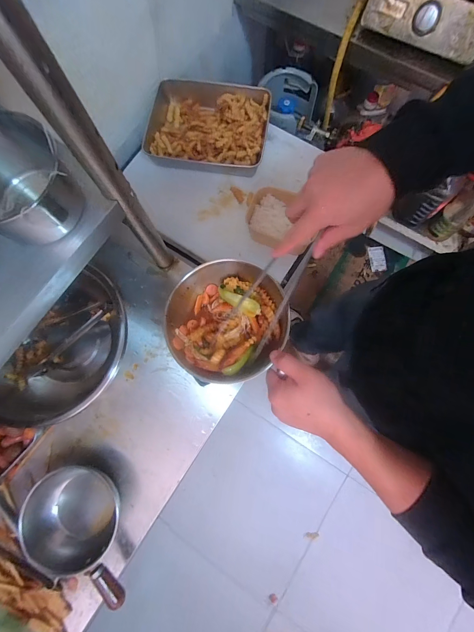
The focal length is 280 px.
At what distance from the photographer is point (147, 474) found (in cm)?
52.8

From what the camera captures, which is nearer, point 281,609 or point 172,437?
point 172,437

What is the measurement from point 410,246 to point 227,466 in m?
1.40

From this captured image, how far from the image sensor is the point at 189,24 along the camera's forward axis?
2.434ft

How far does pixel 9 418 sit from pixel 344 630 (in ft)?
5.08

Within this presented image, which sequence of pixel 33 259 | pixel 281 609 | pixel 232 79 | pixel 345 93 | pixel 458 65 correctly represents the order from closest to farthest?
1. pixel 33 259
2. pixel 458 65
3. pixel 232 79
4. pixel 345 93
5. pixel 281 609

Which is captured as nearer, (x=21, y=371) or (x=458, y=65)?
(x=21, y=371)

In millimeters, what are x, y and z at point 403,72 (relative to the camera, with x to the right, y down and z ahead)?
(429, -628, 732)

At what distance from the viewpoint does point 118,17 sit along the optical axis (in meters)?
0.58

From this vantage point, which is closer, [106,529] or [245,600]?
[106,529]

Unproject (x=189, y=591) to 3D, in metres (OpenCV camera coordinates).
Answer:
(-0.203, 1.190, 1.193)

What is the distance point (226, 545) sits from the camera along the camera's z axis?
4.145 feet

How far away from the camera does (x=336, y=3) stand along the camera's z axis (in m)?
0.77

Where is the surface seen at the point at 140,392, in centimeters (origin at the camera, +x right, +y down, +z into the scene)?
(-19.4, 15.5, 56.1)

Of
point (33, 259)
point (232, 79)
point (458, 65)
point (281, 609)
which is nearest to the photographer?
point (33, 259)

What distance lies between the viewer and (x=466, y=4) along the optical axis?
2.002 feet

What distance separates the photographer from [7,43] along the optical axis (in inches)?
8.17

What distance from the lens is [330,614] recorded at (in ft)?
3.81

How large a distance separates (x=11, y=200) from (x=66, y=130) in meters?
0.16

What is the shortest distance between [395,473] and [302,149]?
2.500 ft

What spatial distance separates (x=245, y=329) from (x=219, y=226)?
35.6cm

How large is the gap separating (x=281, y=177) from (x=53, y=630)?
1030 mm

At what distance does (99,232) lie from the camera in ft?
1.24
